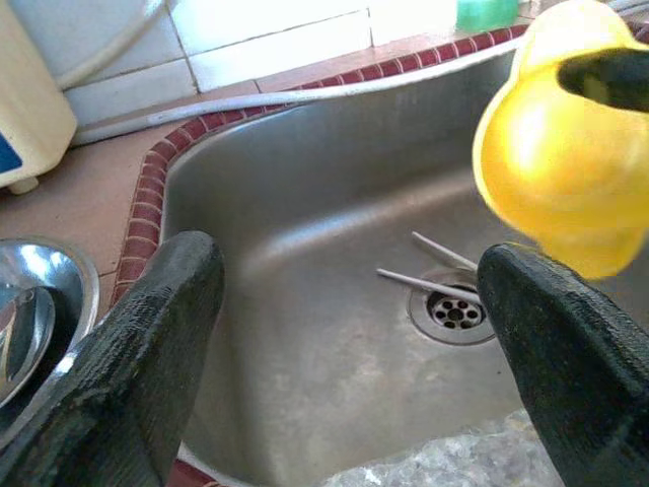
Input: Which has more distance from the camera: the drain @ (455, 309) or point (573, 124)?
Options: point (573, 124) | the drain @ (455, 309)
Output: the drain @ (455, 309)
Input: What is the distance between the camera and point (238, 295)?
Options: 0.21 meters | 0.37 meters
Output: 0.37 meters
Input: Estimate the distance from the camera to point (608, 160).
Options: 0.11 meters | 0.22 meters
Output: 0.22 meters
